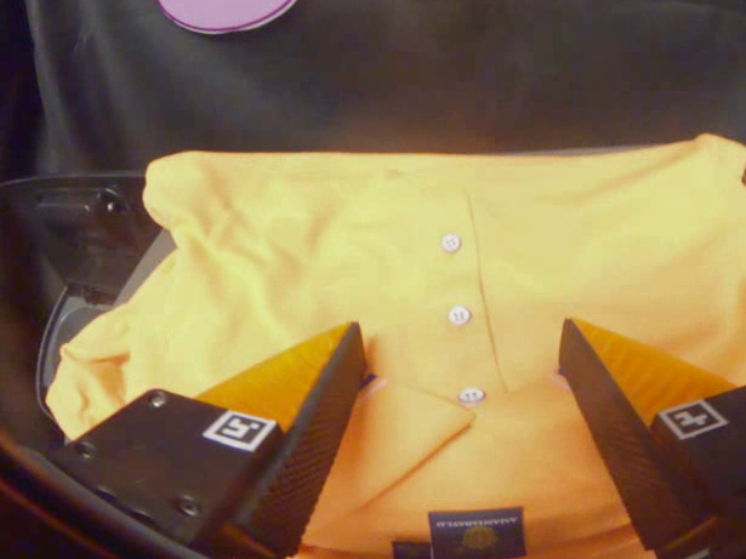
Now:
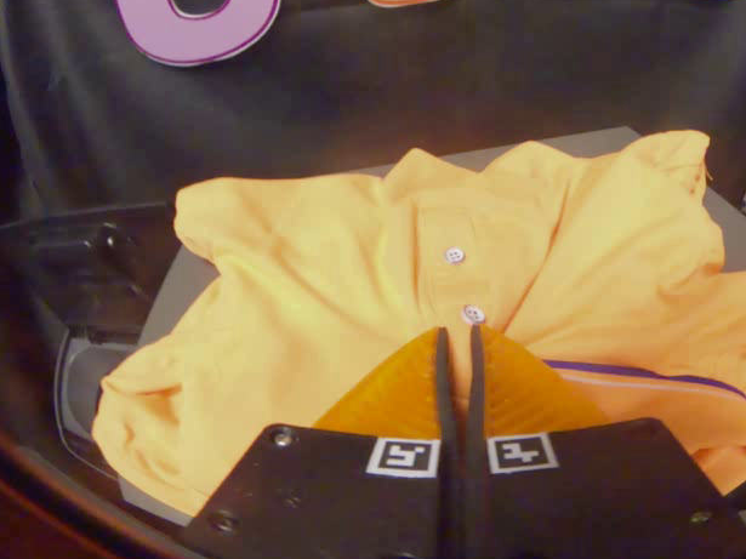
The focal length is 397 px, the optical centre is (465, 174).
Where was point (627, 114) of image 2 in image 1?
[668, 125]
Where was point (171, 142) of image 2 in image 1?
[191, 109]
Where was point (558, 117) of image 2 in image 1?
[595, 119]
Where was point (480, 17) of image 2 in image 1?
[519, 7]
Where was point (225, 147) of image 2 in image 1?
[243, 118]
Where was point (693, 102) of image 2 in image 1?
[738, 119]
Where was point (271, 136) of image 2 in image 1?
[290, 112]
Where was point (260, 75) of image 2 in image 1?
[284, 49]
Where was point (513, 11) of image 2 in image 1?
[556, 4]
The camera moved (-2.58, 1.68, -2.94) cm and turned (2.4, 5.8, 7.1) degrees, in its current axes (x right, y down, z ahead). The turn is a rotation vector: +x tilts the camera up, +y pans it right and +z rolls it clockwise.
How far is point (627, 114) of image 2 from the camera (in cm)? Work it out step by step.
In image 1: (668, 125)
Lens distortion: too large to triangulate
Depth by eye ≈ 59.0 cm
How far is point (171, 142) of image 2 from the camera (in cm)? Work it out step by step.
In image 1: (191, 109)
Lens distortion: too large to triangulate
Depth by eye ≈ 46.6 cm
